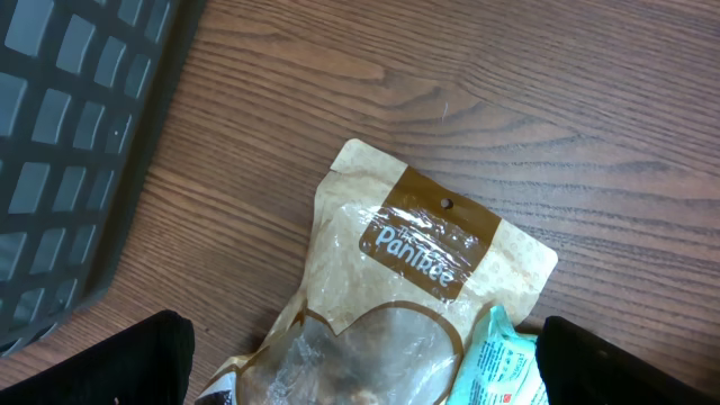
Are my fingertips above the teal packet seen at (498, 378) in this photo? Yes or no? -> Yes.
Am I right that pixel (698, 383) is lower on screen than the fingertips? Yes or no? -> Yes.
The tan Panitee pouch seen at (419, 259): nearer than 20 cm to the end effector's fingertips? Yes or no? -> Yes
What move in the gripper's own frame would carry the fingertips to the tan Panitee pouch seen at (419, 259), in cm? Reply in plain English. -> Measured from the fingertips in the gripper frame, the tan Panitee pouch seen at (419, 259) lies 3.6 cm right, 5.6 cm down and 11.4 cm forward.
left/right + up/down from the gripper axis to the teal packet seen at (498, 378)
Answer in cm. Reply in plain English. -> The alignment correction needed for the teal packet seen at (498, 378) in gripper coordinates is 7.8 cm right and 10.7 cm down.
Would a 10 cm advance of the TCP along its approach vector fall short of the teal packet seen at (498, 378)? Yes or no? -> No
